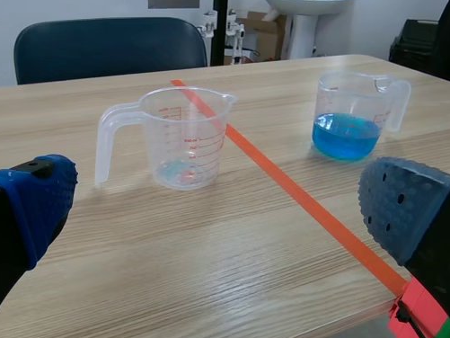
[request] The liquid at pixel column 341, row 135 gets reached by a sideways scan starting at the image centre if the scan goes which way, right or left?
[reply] Right
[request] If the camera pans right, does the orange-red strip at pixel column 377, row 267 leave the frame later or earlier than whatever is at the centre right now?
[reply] Later
